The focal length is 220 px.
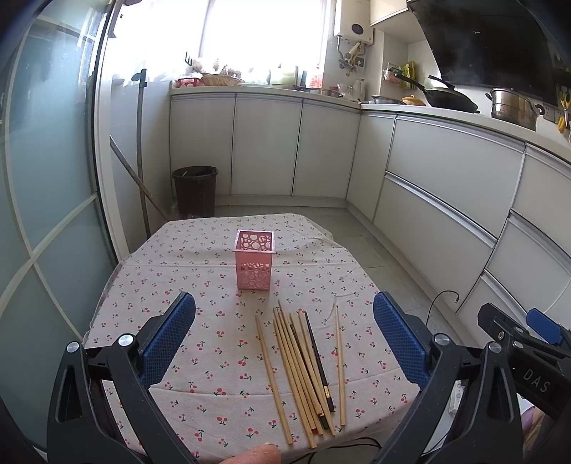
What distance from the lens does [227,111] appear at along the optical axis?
112.0cm

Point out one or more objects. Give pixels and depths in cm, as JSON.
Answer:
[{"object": "pink holder", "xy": [254, 263], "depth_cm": 41.1}]

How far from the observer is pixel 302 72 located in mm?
1446

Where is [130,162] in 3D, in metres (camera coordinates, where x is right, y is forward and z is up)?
(-0.606, 0.675, 0.278)

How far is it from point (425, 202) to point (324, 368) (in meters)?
0.820

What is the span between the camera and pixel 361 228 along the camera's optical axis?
53.80 inches

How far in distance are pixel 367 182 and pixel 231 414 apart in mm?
1328

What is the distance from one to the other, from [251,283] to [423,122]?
3.128 feet

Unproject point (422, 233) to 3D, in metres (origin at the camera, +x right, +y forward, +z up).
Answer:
(0.601, 0.834, 0.000)

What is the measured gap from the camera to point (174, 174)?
108.3 centimetres

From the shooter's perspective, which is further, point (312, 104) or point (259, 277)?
point (312, 104)

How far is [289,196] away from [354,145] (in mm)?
573

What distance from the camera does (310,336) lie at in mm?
352

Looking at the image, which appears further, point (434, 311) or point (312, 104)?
point (312, 104)

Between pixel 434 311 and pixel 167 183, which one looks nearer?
pixel 434 311

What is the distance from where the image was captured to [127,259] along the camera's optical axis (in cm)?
46.9

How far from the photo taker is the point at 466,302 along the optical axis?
1.858 feet

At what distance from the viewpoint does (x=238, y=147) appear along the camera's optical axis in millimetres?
1247
